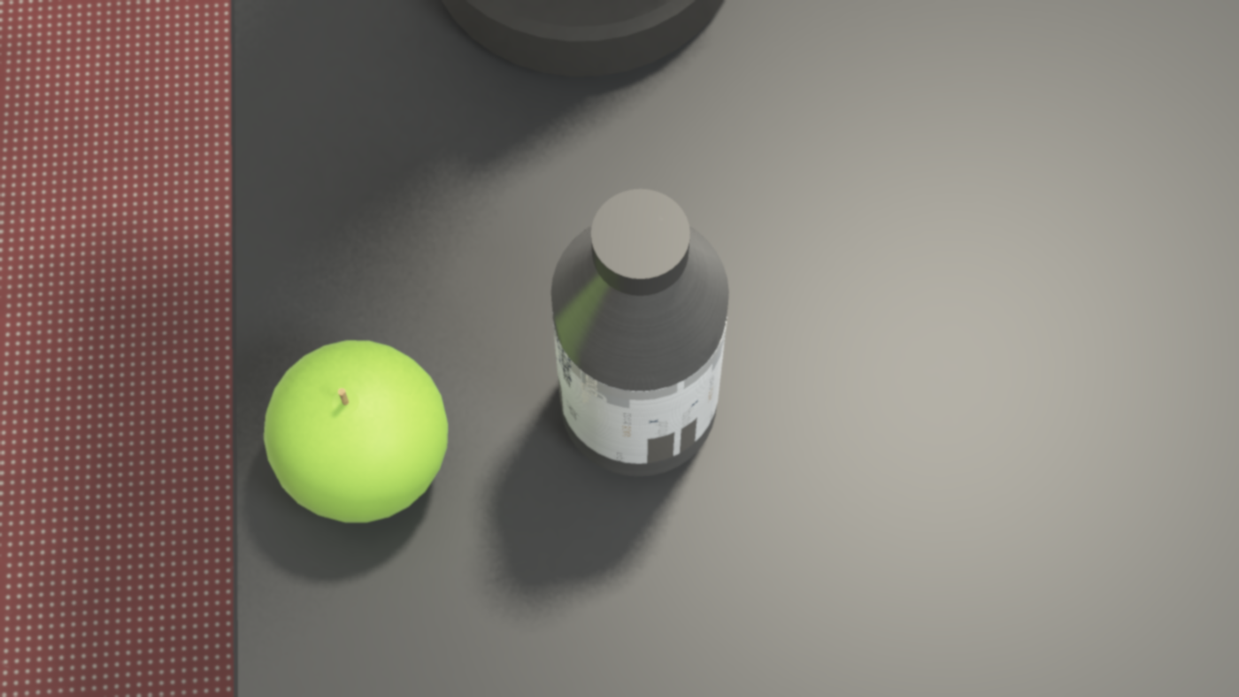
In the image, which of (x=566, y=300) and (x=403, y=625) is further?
(x=403, y=625)

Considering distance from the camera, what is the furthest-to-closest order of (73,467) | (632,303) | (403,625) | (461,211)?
(73,467), (461,211), (403,625), (632,303)

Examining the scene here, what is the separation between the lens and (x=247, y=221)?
2.566 feet

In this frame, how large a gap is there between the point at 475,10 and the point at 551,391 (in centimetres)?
15.1

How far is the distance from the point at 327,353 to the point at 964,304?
0.24m

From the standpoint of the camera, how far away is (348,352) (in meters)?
0.70

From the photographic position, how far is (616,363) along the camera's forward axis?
646 millimetres

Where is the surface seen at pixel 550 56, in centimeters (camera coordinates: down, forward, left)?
(-11.3, 78.8, 2.7)

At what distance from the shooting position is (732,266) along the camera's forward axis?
30.47 inches

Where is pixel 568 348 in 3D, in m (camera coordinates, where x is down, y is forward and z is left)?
(0.000, 0.659, 0.016)

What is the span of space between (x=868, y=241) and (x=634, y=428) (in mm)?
140

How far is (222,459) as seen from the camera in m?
1.59

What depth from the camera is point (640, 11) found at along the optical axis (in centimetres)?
77.5

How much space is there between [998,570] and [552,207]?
21.6 centimetres

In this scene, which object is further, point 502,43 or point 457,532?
point 502,43

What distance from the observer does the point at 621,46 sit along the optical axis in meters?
0.78

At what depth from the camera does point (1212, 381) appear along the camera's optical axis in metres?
0.76
